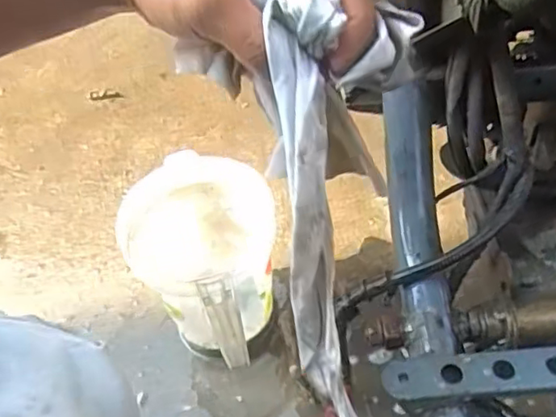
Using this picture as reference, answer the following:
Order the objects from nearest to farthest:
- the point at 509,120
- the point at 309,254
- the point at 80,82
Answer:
the point at 309,254 → the point at 509,120 → the point at 80,82

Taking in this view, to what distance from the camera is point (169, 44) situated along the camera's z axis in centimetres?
102.2

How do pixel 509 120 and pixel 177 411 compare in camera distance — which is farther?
pixel 177 411

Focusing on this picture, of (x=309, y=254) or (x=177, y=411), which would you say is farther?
(x=177, y=411)

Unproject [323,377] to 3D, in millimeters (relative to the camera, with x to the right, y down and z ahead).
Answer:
(30, 111, 393)

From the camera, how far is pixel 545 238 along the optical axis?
52.0 cm

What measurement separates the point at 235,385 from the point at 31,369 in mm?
407

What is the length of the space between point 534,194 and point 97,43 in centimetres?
78.6

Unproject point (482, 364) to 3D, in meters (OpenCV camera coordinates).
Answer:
(0.139, 0.106, 0.402)

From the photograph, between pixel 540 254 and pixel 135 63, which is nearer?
pixel 540 254

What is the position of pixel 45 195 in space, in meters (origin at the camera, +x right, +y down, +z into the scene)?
(-0.327, -0.018, 0.875)

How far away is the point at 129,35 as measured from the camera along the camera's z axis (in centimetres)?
104.4

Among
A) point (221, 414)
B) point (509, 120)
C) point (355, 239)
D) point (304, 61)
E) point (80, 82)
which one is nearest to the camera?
point (304, 61)

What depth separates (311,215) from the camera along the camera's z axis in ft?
1.057

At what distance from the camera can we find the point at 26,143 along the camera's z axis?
95.1 centimetres

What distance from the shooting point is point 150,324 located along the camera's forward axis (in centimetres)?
71.8

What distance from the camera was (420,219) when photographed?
471 mm

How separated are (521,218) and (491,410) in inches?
7.78

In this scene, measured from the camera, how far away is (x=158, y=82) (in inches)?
39.72

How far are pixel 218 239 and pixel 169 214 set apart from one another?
76 mm

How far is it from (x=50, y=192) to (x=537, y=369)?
0.701 meters

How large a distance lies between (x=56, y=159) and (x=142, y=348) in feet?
1.213

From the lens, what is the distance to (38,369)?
0.963 ft
